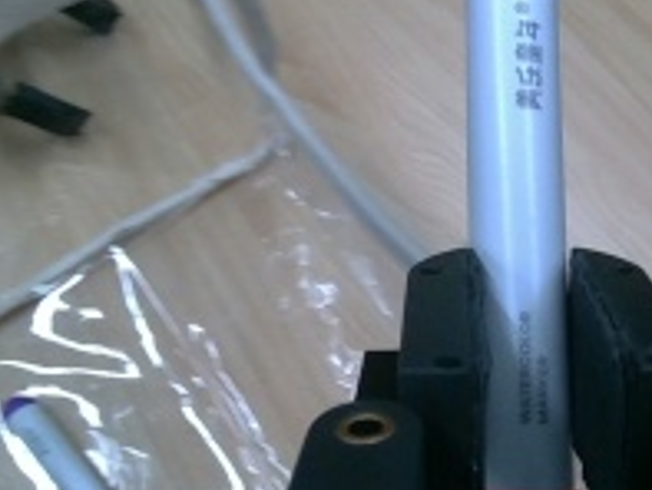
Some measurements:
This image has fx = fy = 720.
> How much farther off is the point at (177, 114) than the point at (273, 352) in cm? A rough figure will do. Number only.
8
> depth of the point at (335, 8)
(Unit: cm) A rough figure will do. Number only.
47
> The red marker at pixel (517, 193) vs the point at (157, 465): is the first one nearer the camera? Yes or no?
yes
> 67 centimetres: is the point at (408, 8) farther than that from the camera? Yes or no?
no
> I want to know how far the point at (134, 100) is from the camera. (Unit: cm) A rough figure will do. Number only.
45
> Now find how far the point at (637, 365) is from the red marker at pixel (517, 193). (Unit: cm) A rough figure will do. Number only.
4
